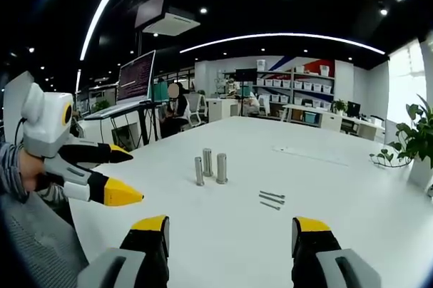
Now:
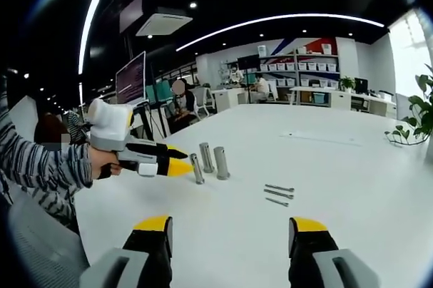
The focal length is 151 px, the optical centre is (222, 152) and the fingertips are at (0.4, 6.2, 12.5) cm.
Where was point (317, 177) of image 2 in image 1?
[306, 188]
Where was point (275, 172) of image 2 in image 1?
[269, 181]
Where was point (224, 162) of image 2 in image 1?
[224, 168]
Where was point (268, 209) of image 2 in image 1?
[262, 213]
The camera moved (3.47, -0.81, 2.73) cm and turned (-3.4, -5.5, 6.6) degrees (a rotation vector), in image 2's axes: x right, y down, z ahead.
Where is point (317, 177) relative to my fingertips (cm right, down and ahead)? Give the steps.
Same point in image 1: (306, 188)
Lens distortion: too large to triangulate
Depth ≈ 25.0 cm
Right of the camera ≈ 18.5 cm
Down from the camera ≈ 4.8 cm
From the fingertips = (right, down, depth) - fingertips = (18.5, 4.8, 25.0) - (0.4, 6.2, 12.5) = (18.1, -1.4, 12.5) cm
Between the fingers? no
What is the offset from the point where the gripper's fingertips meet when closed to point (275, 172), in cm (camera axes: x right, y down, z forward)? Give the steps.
Same point in image 1: (269, 181)
Lens distortion: too large to triangulate
Depth ≈ 29.1 cm
Right of the camera ≈ 10.7 cm
Down from the camera ≈ 4.2 cm
From the fingertips = (right, down, depth) - fingertips = (10.7, 4.2, 29.1) - (0.4, 6.2, 12.5) = (10.3, -2.0, 16.6) cm
Between the fingers? no
